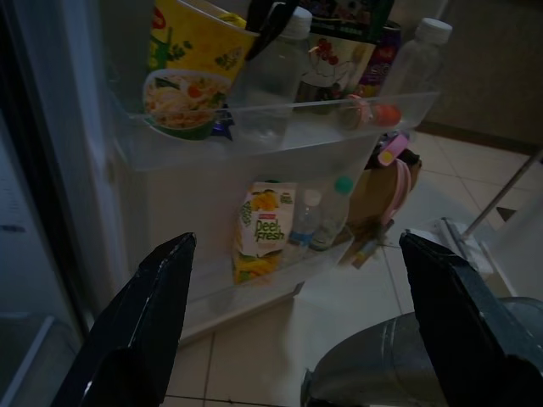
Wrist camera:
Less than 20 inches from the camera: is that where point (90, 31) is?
yes
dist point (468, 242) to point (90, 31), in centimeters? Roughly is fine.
139 centimeters
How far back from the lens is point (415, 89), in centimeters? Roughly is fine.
45 centimeters
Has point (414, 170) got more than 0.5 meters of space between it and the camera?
yes
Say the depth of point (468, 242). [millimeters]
1285 millimeters
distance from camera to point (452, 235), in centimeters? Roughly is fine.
129 centimeters
